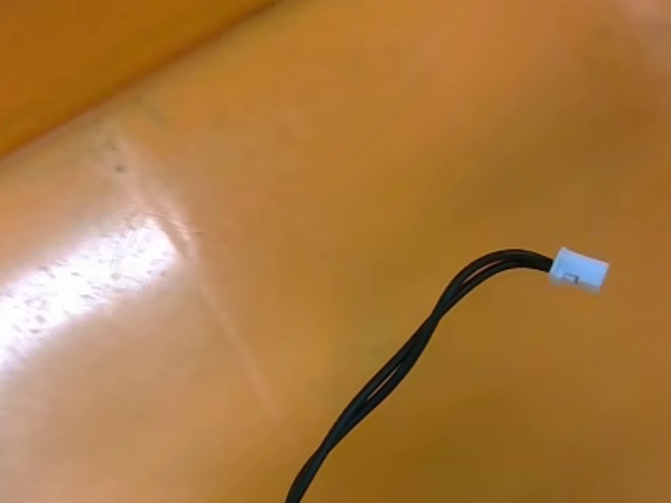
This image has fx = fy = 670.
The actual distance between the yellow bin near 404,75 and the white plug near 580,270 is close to 6.3 centimeters.
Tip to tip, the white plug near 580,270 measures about 1.3 centimeters.
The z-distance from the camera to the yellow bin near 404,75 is 15.9 centimeters.
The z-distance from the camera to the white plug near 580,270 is 16.0 centimeters.
